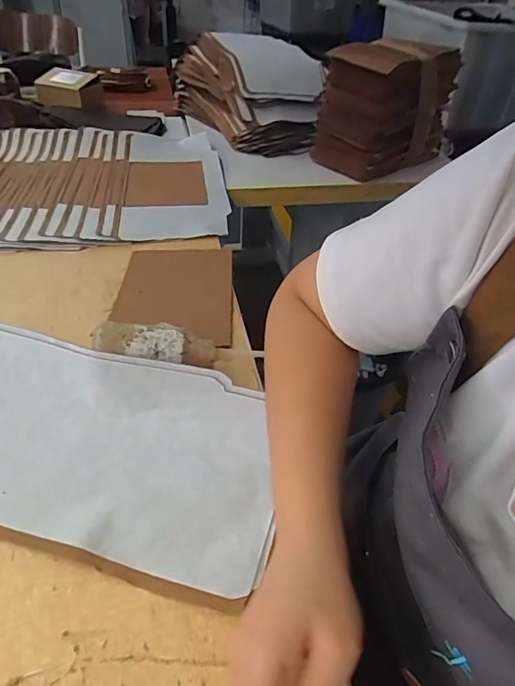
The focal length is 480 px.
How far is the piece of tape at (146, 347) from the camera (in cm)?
45.7
